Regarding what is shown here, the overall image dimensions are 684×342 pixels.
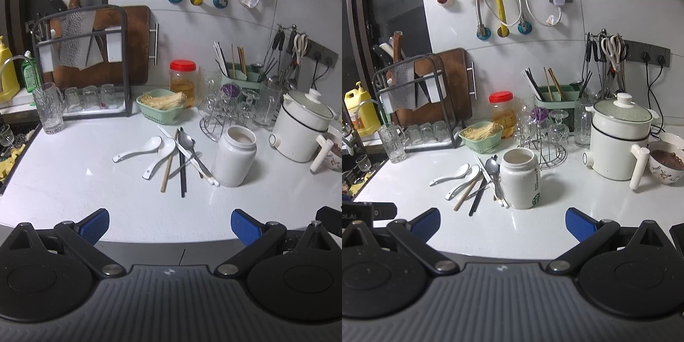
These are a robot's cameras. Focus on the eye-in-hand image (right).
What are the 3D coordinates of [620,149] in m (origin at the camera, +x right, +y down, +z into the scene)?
(0.261, -0.049, 0.415)

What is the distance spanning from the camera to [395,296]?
0.037 meters

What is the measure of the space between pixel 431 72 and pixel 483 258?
0.656 meters

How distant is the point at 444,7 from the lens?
1.695ft

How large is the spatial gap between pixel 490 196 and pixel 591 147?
30.4 centimetres

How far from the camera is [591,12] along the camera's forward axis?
0.490 metres

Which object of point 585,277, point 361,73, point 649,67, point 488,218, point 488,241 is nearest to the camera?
point 585,277

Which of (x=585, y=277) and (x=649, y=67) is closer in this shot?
(x=585, y=277)

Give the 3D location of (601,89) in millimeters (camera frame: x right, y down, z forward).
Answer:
(348, -309, 653)

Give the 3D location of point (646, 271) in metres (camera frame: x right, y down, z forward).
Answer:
(0.044, 0.034, 0.047)

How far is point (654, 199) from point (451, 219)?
0.511 meters

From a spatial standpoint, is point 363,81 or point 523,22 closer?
point 523,22

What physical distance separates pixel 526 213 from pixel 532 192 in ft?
0.171

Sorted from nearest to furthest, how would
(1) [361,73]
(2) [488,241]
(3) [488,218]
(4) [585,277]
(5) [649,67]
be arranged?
(4) [585,277]
(2) [488,241]
(3) [488,218]
(5) [649,67]
(1) [361,73]

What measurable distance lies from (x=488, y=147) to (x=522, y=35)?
43.9 cm

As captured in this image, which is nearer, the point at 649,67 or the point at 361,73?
the point at 649,67

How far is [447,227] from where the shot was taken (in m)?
0.416

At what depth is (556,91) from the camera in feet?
2.202

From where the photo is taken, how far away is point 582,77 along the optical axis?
2.029 feet

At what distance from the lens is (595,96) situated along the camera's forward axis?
0.640 meters

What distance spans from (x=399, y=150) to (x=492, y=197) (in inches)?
18.49

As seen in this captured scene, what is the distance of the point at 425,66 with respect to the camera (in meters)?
0.603

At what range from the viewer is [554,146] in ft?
1.991
